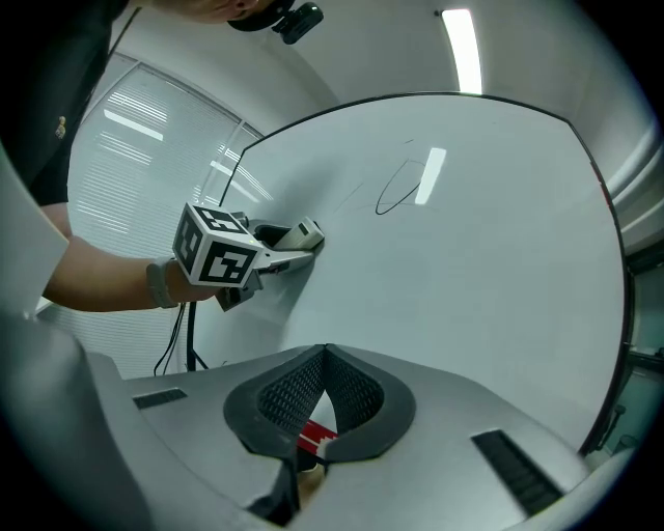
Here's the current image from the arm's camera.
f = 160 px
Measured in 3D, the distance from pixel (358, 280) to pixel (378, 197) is 14.4cm.
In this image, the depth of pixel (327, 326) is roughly 24.6cm.
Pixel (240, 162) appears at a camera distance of 55.6cm.
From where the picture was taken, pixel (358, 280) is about 23.8cm away.
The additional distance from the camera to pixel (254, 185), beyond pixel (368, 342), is 22.4cm.
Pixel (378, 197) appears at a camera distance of 24.9cm.
